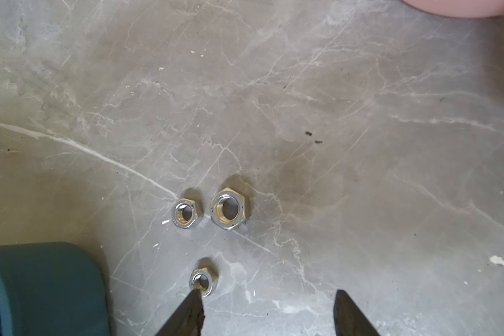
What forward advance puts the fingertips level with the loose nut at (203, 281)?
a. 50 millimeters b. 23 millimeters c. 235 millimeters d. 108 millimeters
a.

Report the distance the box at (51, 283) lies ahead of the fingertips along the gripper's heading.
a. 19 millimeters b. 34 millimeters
b.

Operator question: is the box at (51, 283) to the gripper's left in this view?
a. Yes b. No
a.

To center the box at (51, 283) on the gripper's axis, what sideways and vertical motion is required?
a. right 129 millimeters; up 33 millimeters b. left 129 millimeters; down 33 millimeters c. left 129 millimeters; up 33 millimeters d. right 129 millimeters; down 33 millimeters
b.

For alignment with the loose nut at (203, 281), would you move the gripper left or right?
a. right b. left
b.

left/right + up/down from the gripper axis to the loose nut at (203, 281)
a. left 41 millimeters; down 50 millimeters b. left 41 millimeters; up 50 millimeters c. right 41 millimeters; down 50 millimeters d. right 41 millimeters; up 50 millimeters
a.

